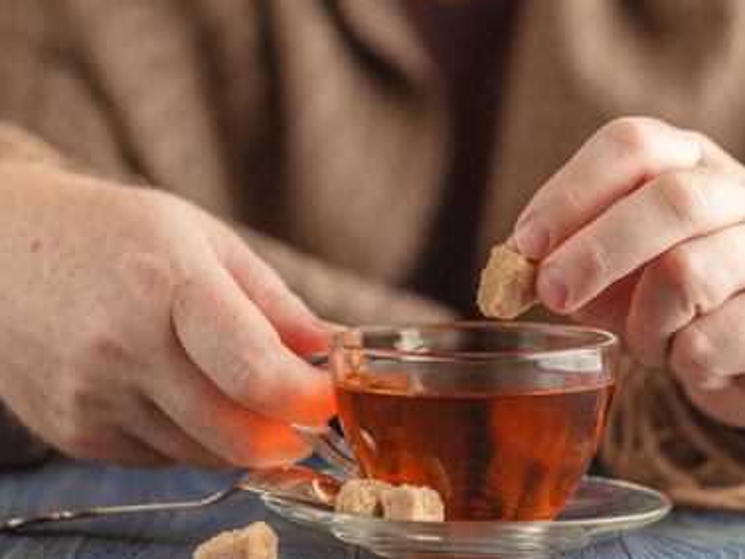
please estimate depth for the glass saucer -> 488mm
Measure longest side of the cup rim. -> 96mm
